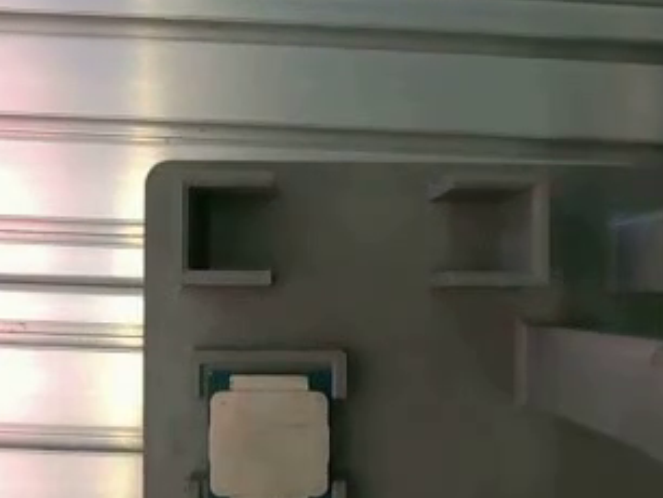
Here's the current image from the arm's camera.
**Estimate depth: pixel (241,379). Use inches. Just the number.**
12.1

**Guess how far the cpu at (269,440) is from the lens. Use inches. Just the number.**
12.0

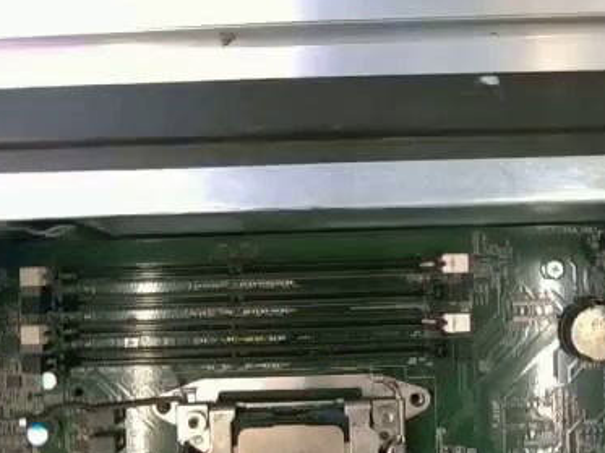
**Estimate depth: the round coin battery at (596,332). Use inches. Just the number.**
9.1

**Guess how far pixel (524,195) is from the lens. Use inches. Just the number.**
3.6

